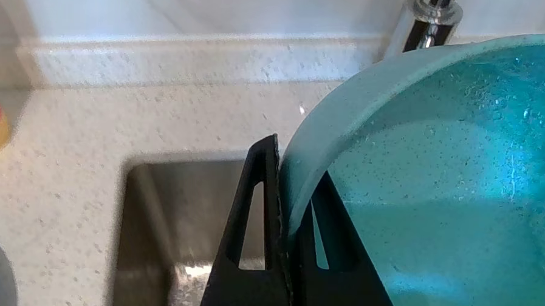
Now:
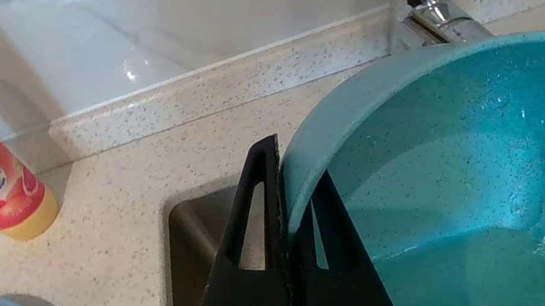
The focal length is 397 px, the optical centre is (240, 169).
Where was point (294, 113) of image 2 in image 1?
[271, 108]
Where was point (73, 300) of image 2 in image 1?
[13, 236]
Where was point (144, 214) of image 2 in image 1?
[103, 167]
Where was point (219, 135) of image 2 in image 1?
[195, 107]
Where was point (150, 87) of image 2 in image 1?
[138, 38]
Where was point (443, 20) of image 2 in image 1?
hidden
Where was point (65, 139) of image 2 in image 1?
[33, 64]
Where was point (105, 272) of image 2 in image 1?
[53, 216]
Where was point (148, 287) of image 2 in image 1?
[96, 242]
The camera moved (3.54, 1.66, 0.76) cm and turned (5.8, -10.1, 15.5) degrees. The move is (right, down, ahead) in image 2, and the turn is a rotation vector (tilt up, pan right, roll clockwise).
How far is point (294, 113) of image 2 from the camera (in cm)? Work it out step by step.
In image 1: (271, 108)
Lens distortion: small
With the camera's turn undone = (271, 108) rotated by (-5.8, 10.1, -15.5) degrees = (329, 132)
Shift in x = 329 - 294 = 35 px
Pixels from centre = 329 - 240 = 89 px
Depth = (focal length · move right - pixels from centre · move ahead) / shift = (397 · 3.54 - 89 · 0.76) / 35 = (1405.38 - 67.64) / 35 = 1337.74 / 35 = 38.2 cm
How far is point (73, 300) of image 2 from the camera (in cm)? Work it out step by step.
In image 1: (13, 236)
Lens distortion: small
With the camera's turn undone = (13, 236) rotated by (-5.8, 10.1, -15.5) degrees = (122, 318)
Shift in x = 122 - 73 = 49 px
Pixels from centre = 122 - 240 = -118 px
Depth = (focal length · move right - pixels from centre · move ahead) / shift = (397 · 3.54 - (-118) · 0.76) / 49 = (1405.38 - (-89.68)) / 49 = 1495.06 / 49 = 30.5 cm
